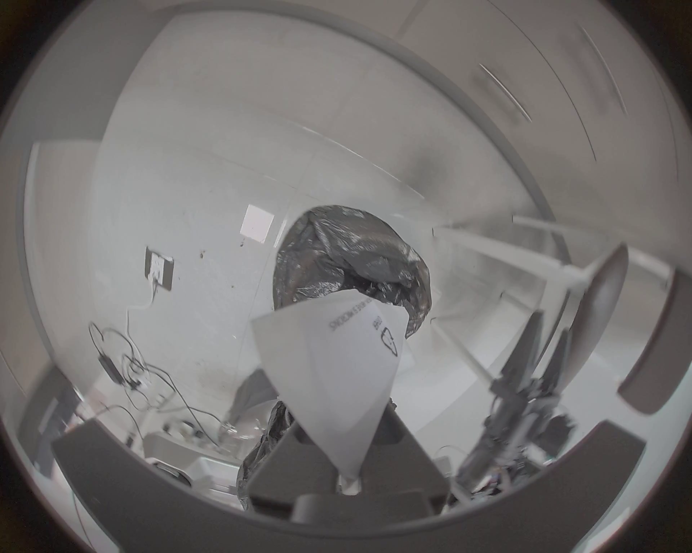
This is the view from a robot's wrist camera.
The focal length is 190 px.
The point at (457, 382) and the point at (300, 275): which is further from the camera?

The point at (457, 382)

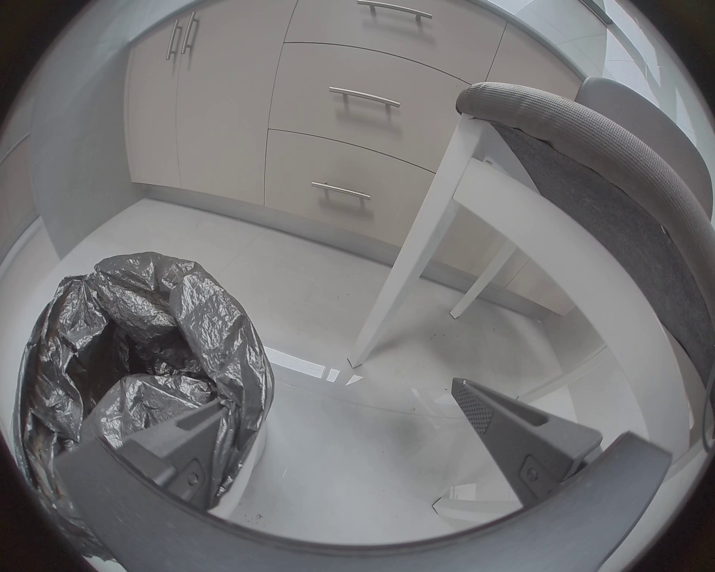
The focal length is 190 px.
The point at (410, 382) and the point at (308, 204): which is further from the camera?

The point at (308, 204)

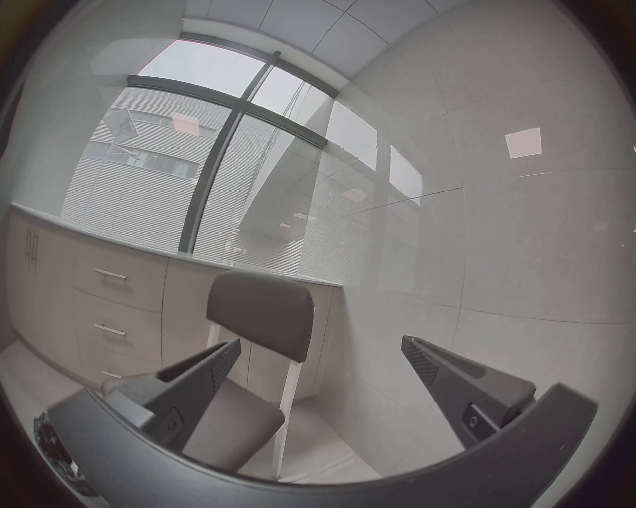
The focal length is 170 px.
The point at (237, 202) and the point at (384, 400): which is further from the camera?

The point at (237, 202)

